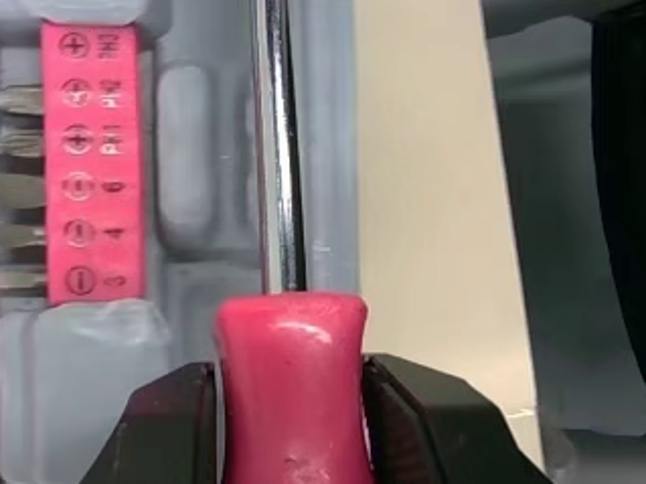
i need the depth for the bit strip near 75,158
In inches, please. Just the number.
5.1
If I'm looking through this camera, how far away is pixel 598,47? In inches, please. Just the number.
12.3
Does the camera see pixel 213,71 at a greater distance than pixel 286,377? Yes or no?
Yes.
How much distance separates the camera from pixel 345,458? In inches, please. Just the number.
3.2
How far is pixel 276,7 from me, looking through this camera? In inches, please. Just the number.
4.5
Camera-to-pixel 335,63 range? In inches, please. Just the number.
5.6
